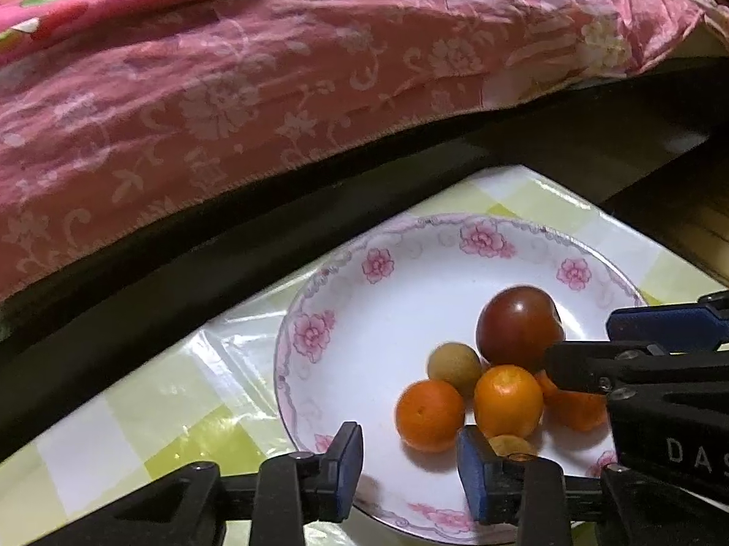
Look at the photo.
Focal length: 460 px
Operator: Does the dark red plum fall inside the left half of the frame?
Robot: no
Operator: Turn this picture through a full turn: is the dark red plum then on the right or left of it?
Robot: right
